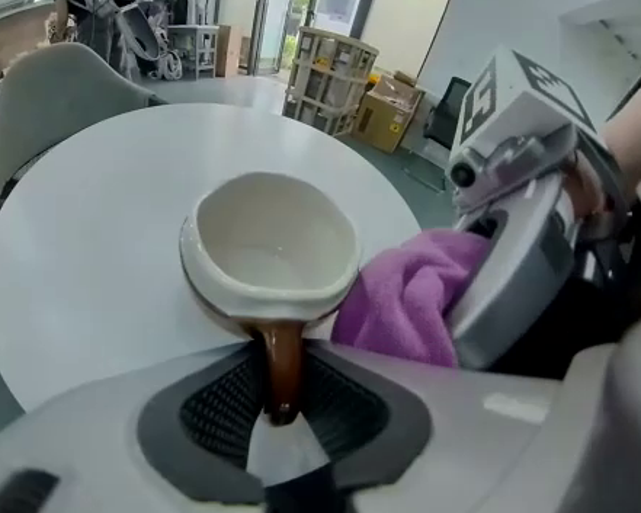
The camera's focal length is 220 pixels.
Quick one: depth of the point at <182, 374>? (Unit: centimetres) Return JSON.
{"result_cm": 6.5}

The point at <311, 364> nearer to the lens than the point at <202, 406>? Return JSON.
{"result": false}

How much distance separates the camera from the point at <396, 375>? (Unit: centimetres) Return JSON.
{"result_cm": 8.1}

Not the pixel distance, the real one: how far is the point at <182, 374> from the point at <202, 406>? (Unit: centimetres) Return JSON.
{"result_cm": 1.4}

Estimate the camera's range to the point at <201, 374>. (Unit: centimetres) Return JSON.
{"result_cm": 6.7}

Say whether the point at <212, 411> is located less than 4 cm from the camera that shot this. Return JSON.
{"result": false}

